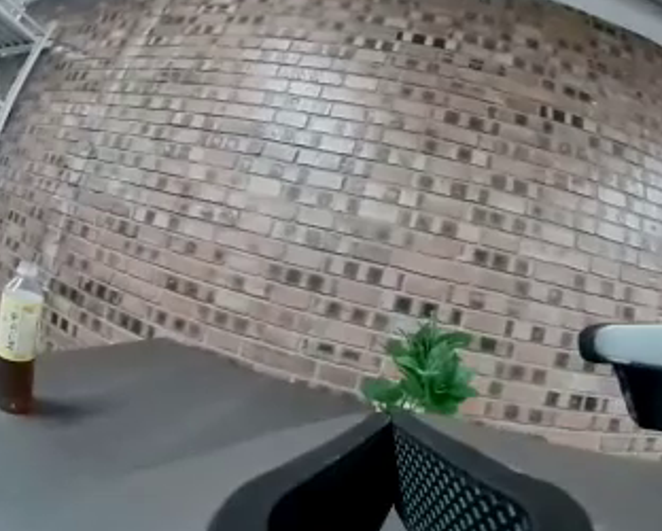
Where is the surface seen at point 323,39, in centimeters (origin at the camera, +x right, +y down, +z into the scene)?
(-5.6, -80.6, 100.8)

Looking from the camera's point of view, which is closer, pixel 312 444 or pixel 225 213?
pixel 312 444

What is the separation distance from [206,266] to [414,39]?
103.4cm

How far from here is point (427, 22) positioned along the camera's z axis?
3.087ft

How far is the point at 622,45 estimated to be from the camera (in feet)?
2.557

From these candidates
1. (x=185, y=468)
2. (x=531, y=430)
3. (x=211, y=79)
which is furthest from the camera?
(x=211, y=79)

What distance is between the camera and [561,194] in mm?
803

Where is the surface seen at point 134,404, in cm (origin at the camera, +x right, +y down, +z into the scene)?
(-36.9, 25.5, 54.9)

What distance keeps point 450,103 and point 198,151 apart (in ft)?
2.805

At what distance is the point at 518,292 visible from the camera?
809 mm

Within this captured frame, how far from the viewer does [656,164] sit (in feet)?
2.397

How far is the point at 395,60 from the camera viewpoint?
0.947m

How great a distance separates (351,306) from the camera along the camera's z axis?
901mm

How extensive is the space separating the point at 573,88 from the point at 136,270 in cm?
164.1

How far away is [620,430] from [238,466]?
1083 millimetres

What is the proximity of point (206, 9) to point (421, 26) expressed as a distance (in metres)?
0.915

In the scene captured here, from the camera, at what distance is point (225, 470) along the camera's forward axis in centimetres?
44.3

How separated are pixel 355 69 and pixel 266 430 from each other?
3.494 feet

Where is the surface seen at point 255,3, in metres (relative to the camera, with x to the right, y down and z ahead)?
(-0.353, -1.052, 1.090)

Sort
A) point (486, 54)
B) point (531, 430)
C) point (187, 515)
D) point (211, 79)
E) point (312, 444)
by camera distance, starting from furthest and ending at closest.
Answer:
point (211, 79) > point (486, 54) > point (531, 430) > point (312, 444) > point (187, 515)

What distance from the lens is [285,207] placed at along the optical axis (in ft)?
3.171

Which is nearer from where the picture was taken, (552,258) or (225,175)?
(552,258)

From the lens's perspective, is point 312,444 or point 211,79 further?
point 211,79
